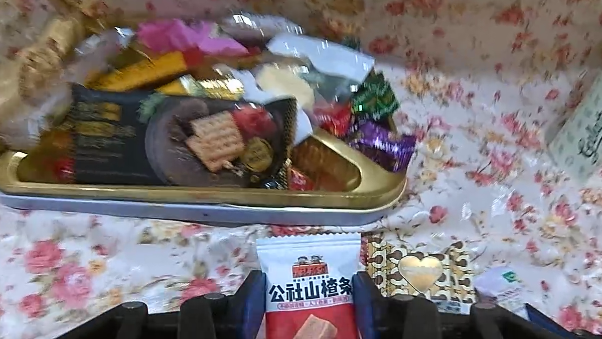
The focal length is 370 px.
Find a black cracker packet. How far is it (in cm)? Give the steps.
Pixel: (178, 137)
Edges: (178, 185), (184, 96)
Size in pixels = sqrt((184 - 178)^2 + (185 - 96)^2) = 89 px
True size: about 5.1 cm
Distance = focal length * true size / size in pixels = 370 * 5.1 / 89 = 21.2 cm
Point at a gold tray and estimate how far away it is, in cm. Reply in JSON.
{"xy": [208, 195], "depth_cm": 20.7}
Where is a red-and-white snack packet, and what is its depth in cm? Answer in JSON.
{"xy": [312, 308], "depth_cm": 13.7}
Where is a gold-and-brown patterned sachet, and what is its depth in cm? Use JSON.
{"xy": [424, 275], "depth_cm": 21.2}
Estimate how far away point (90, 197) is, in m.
0.197
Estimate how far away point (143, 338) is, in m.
0.081
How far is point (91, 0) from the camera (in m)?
0.275
